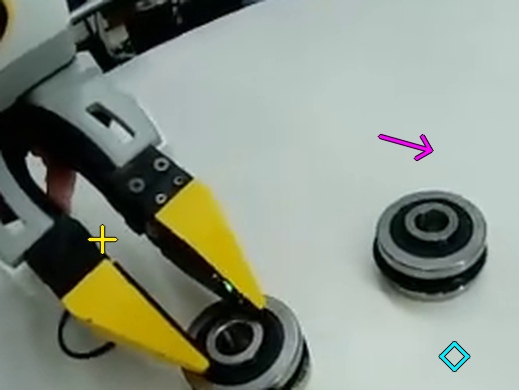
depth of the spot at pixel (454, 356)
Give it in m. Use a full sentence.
From the lens, the spot at pixel (454, 356) is about 0.117 meters away.
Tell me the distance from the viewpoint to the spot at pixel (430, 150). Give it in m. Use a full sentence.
The spot at pixel (430, 150) appears at a camera distance of 0.207 meters.
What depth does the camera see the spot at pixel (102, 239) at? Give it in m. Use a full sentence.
The z-distance from the camera to the spot at pixel (102, 239) is 0.231 meters.
